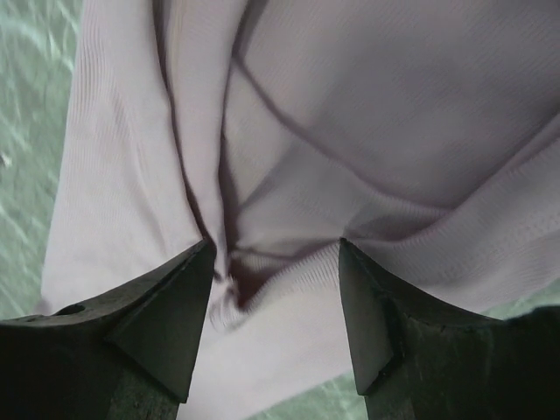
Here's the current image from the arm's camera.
Measured only along the gripper's pointing direction, how far away from the fingertips is the fabric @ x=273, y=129 in millimetres? Number only.
Answer:
30
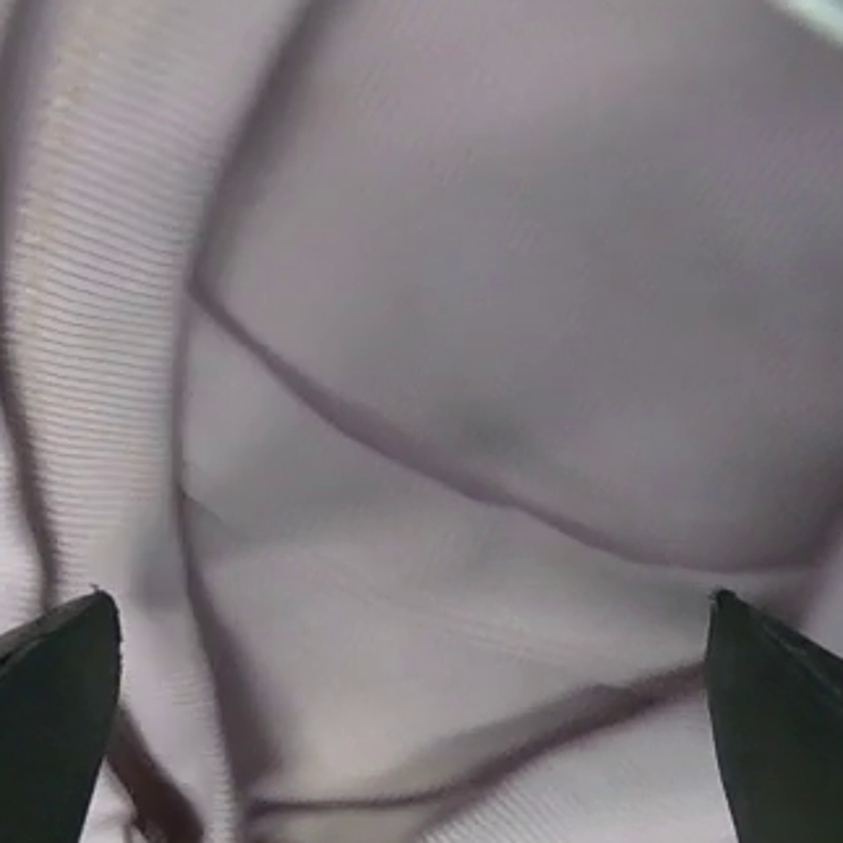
Measured only along the gripper's pointing direction, how far away from the fingertips is the fabric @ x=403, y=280 in millimetres? Number only.
Answer:
33
